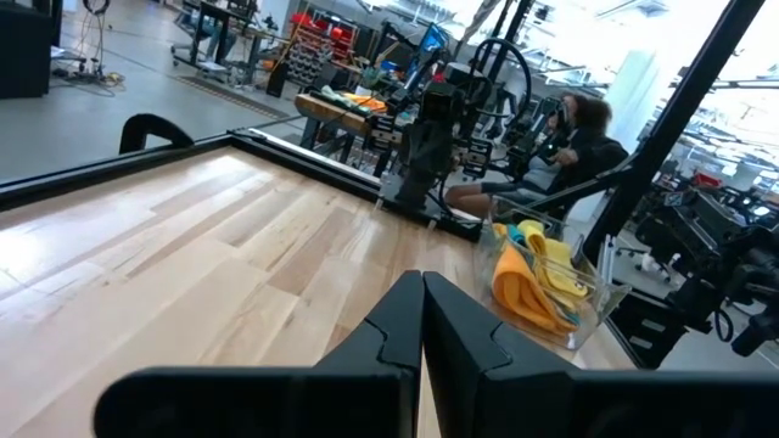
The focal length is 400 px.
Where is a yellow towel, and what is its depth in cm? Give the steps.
Pixel: (517, 292)
Edge pixels: (510, 310), (540, 287)
Apparent span = √((540 - 510)² + (310 - 287)²) = 38 px
Actual span ≈ 5.1 cm
Depth = focal length · actual span / apparent span = 400 · 5.1 / 38 = 53.7 cm
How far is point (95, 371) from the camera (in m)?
0.26
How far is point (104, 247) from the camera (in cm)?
36.8
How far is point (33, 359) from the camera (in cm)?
24.9
